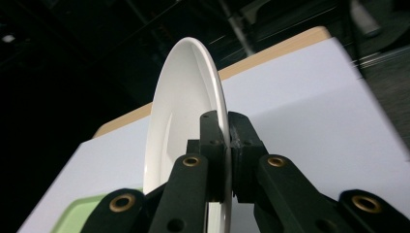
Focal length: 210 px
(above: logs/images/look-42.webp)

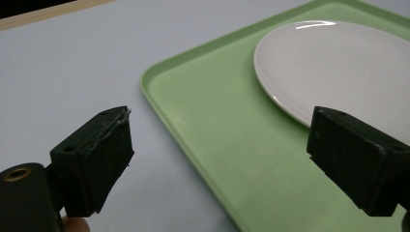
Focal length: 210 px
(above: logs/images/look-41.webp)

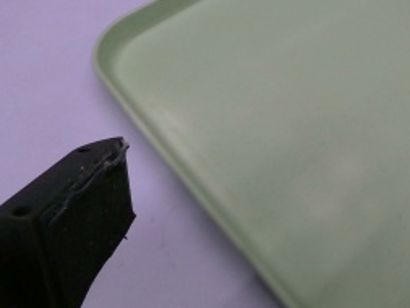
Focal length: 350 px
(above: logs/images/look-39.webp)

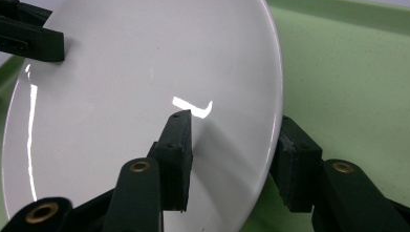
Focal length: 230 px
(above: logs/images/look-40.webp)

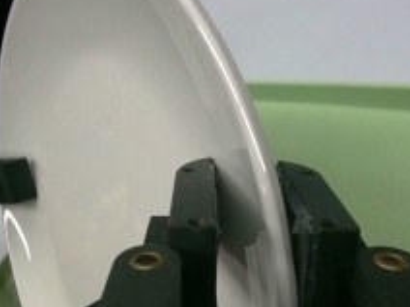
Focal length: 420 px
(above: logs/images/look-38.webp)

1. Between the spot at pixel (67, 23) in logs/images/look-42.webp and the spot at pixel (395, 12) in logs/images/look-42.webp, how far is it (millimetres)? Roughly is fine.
I'd say 1936 mm.
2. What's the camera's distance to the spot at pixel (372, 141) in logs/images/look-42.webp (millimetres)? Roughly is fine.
It's roughly 216 mm from the lens.
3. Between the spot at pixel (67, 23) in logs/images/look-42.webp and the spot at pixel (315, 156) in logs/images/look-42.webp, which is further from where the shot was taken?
The spot at pixel (67, 23) in logs/images/look-42.webp is deeper.
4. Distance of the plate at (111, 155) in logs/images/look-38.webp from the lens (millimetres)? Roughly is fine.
Its depth is about 180 mm.
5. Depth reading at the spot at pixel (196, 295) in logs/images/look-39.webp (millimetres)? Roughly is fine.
It's 141 mm away.
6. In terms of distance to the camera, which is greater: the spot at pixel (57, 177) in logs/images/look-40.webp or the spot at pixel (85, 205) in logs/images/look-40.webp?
That's the spot at pixel (57, 177) in logs/images/look-40.webp.
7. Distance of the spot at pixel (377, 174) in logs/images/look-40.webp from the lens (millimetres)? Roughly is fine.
Roughly 101 mm.
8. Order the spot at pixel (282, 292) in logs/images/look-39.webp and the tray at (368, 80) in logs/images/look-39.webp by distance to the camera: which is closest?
The spot at pixel (282, 292) in logs/images/look-39.webp is in front.
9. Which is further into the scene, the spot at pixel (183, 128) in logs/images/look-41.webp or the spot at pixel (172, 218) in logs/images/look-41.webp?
It's the spot at pixel (183, 128) in logs/images/look-41.webp.
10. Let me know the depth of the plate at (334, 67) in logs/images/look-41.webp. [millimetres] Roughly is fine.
Looks like 255 mm.
